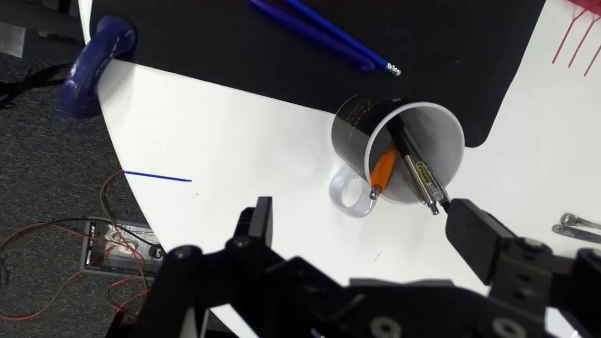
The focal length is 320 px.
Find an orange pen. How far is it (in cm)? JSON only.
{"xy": [381, 174], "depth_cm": 26.3}
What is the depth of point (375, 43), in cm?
32.7
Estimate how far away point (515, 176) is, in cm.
41.4
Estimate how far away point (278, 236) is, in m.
0.37
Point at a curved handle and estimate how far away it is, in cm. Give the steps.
Pixel: (113, 40)
Edge pixels: (72, 117), (121, 18)
Size in pixels = √((121 - 72)² + (117 - 18)²) = 110 px
Physical size ≈ 9.6 cm
Distance = focal length × physical size / size in pixels = 320 × 9.6 / 110 = 27.9 cm
